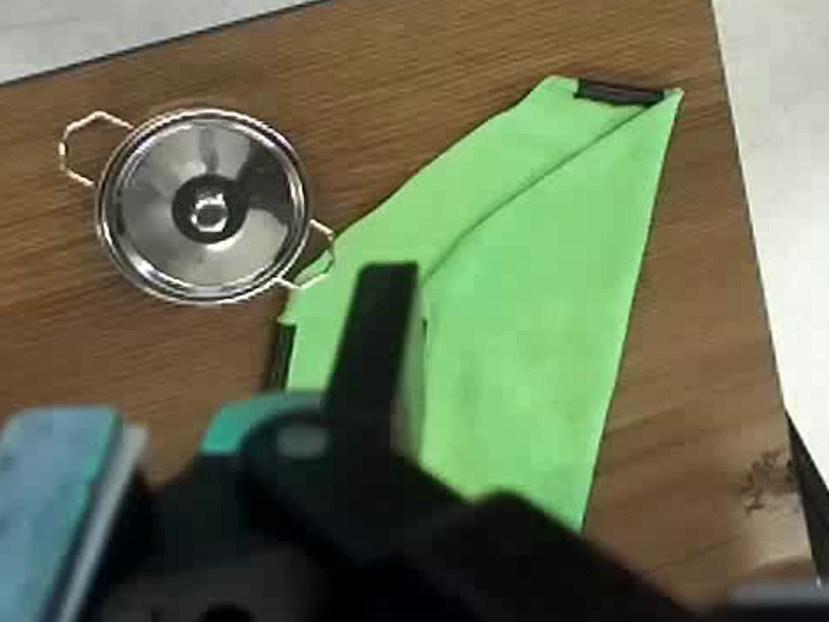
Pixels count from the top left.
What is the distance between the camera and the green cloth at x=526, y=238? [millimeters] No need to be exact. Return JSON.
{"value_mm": 691}
